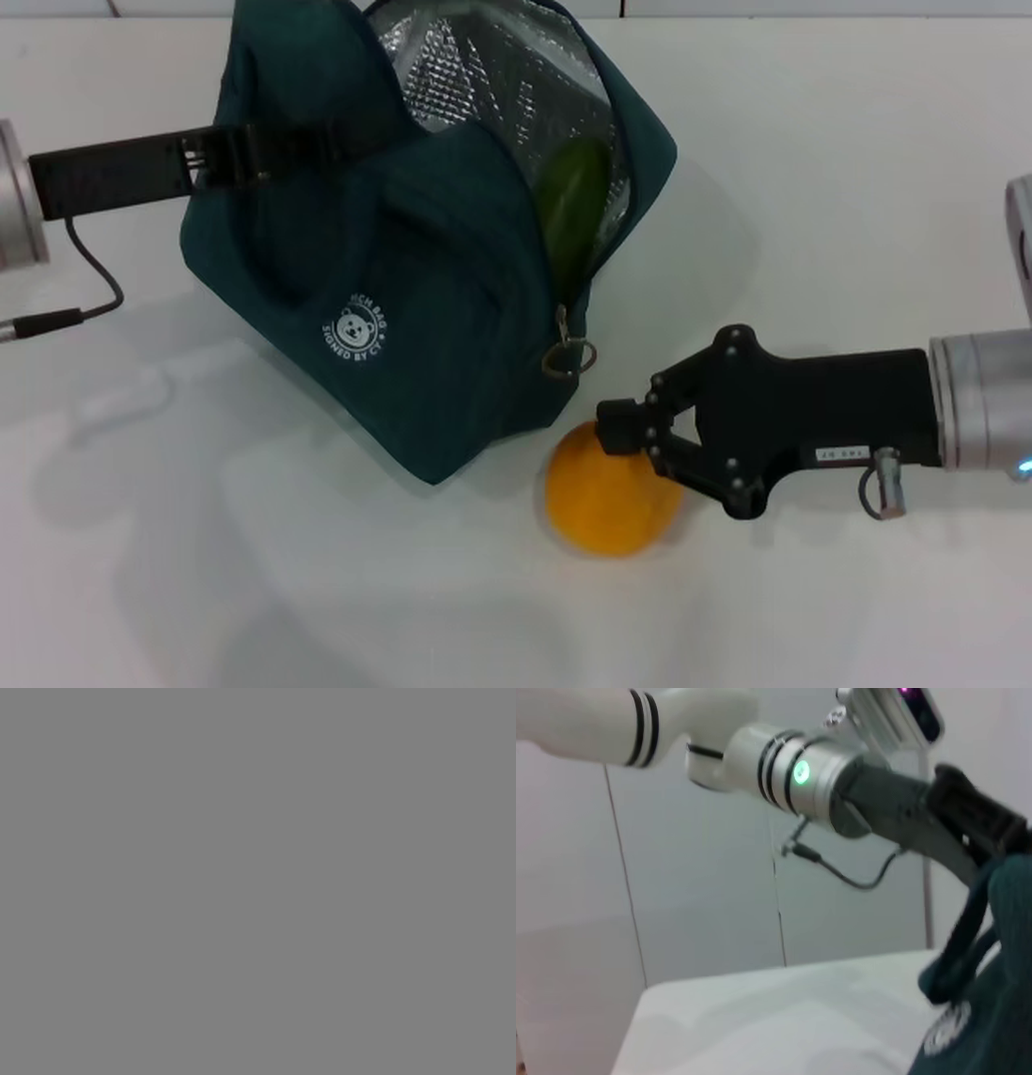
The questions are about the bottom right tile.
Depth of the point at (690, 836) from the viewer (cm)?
141.2
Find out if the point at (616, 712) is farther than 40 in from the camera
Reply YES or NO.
NO
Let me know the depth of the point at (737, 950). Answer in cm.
148.7
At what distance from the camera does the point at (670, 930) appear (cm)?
147.6
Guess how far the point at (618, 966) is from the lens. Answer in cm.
150.4
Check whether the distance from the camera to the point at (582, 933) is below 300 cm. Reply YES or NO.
YES
